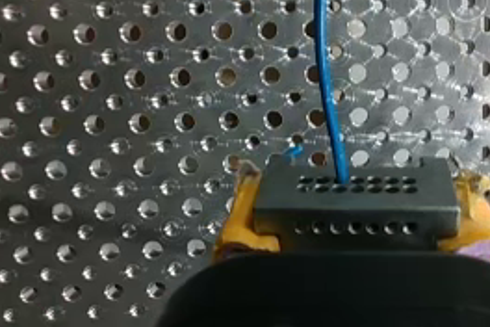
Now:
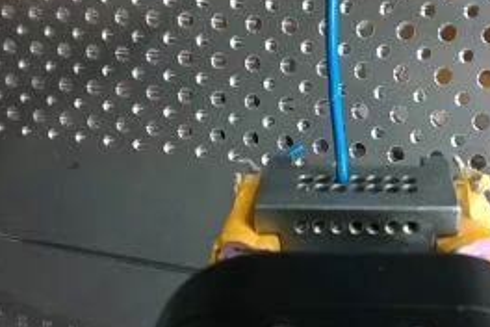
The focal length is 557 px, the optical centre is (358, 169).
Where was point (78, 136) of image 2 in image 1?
out of view
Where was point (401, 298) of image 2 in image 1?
on the gripper
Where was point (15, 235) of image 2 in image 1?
out of view
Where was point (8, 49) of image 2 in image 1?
out of view
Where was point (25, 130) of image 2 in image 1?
out of view
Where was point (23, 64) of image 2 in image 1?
out of view
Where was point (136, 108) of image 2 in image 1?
out of view
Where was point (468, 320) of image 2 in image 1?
on the gripper
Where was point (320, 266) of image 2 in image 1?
on the gripper
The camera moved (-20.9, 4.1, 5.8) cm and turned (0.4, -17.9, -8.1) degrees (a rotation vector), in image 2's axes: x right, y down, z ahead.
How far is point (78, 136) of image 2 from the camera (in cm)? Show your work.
Same point in image 1: out of view, so can't triangulate
Depth: about 33.8 cm
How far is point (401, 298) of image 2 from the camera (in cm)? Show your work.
Same point in image 1: it moves with the camera, so can't triangulate
Depth: about 8.2 cm
